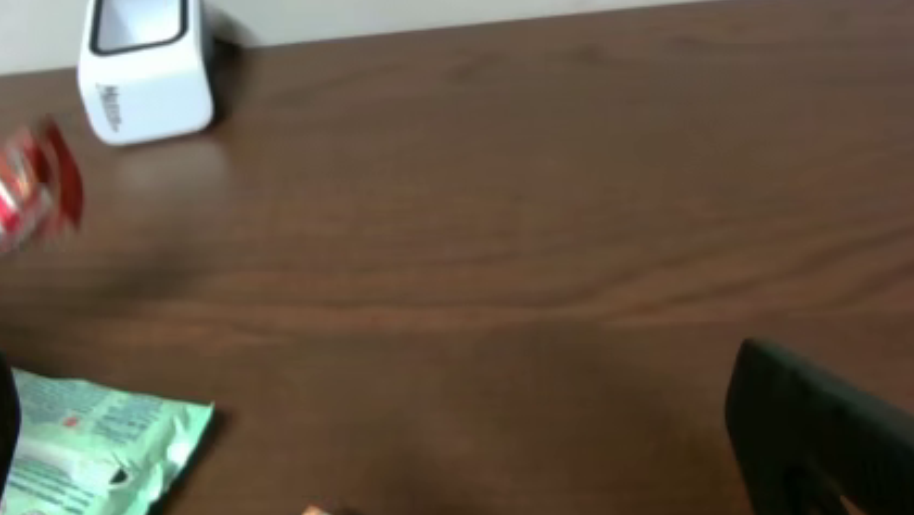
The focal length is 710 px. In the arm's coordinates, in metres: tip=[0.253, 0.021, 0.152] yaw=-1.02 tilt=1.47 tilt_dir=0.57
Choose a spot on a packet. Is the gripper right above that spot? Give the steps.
Packet: pixel (107, 440)
Where the gripper would land: below the image
Error right in the image: about -0.121 m
Error up in the image: about 0.106 m
Image right, in the arm's axes = (cos(yaw), sin(yaw)) = (cos(-1.02), sin(-1.02)) = (0.523, -0.852)
Image up, in the arm's axes = (-sin(yaw), cos(yaw)) = (0.852, 0.523)
Move = error right * image right + error up * image up = -0.121 * (0.523, -0.852) + 0.106 * (0.852, 0.523) = (0.027, 0.159) m
Goal = tip + move = (0.253, 0.021) + (0.027, 0.159) = (0.280, 0.180) m
Distance to move = sqrt(0.027^2 + 0.159^2) = 0.161 m
Lined up (within 0.02 m)? 0.161 >= 0.02, so no
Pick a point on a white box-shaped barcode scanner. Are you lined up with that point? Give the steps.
White box-shaped barcode scanner: pixel (146, 40)
Where the gripper would land: below the image
Error right in the image: about -0.173 m
Error up in the image: about 0.401 m
Image right, in the arm's axes = (cos(yaw), sin(yaw)) = (cos(-1.02), sin(-1.02)) = (0.523, -0.852)
Image up, in the arm's axes = (-sin(yaw), cos(yaw)) = (0.852, 0.523)
Move = error right * image right + error up * image up = -0.173 * (0.523, -0.852) + 0.401 * (0.852, 0.523) = (0.251, 0.357) m
Goal = tip + move = (0.253, 0.021) + (0.251, 0.357) = (0.504, 0.378) m
Distance to move = sqrt(0.251^2 + 0.357^2) = 0.436 m
Lined up (within 0.02 m)? 0.436 >= 0.02, so no
